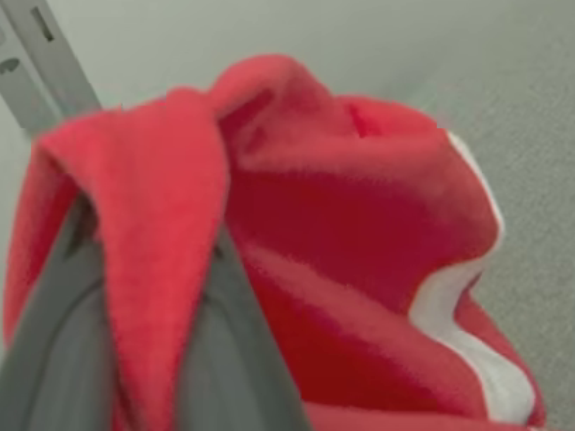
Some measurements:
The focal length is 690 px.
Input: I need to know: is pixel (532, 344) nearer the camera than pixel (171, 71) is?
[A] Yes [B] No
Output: A
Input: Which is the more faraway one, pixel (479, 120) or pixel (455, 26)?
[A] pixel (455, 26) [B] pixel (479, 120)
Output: A
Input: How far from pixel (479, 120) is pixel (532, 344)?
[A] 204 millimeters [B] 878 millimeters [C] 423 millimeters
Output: A
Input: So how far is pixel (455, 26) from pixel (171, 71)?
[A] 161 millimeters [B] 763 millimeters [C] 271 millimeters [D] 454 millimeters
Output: D
